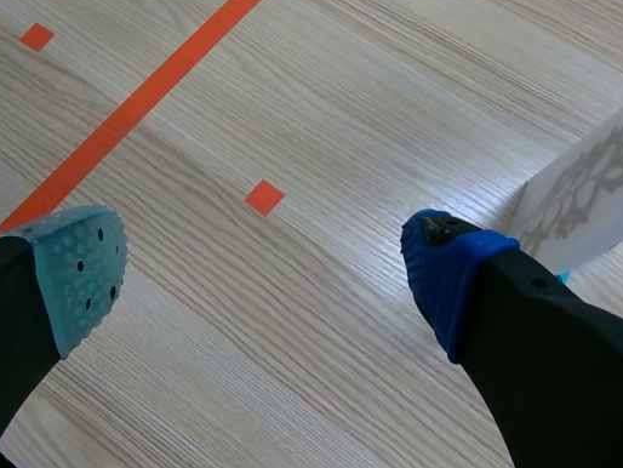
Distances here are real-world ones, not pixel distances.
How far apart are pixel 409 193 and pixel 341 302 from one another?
0.09m

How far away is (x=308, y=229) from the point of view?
31.7cm

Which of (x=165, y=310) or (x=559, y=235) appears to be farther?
(x=165, y=310)

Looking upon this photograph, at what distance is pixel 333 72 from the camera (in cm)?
35.4

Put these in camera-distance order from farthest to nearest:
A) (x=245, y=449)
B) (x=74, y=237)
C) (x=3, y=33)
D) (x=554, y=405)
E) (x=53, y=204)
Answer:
(x=3, y=33) > (x=53, y=204) > (x=245, y=449) > (x=74, y=237) > (x=554, y=405)

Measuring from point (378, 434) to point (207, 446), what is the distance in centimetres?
9.9

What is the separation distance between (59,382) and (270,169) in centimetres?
18.5

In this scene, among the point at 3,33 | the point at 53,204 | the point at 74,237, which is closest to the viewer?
the point at 74,237

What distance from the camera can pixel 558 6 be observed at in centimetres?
38.6

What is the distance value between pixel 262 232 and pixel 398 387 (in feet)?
0.42

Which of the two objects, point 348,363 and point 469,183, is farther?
point 469,183

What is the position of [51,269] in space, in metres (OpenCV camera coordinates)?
(-0.055, 0.007, 0.099)

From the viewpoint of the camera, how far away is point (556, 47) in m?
0.37

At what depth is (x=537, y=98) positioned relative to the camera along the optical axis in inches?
14.09

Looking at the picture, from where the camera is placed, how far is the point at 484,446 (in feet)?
0.93

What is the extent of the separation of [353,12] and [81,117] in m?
0.22

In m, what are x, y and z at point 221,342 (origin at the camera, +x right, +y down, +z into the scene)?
(-0.055, 0.066, 0.292)

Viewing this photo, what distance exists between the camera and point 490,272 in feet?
0.32

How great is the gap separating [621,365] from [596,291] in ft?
0.95

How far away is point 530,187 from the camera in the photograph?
0.32 m

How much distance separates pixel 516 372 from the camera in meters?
0.09

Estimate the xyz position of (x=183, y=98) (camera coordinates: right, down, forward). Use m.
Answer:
(-0.093, -0.098, 0.340)

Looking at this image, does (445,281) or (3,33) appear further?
(3,33)
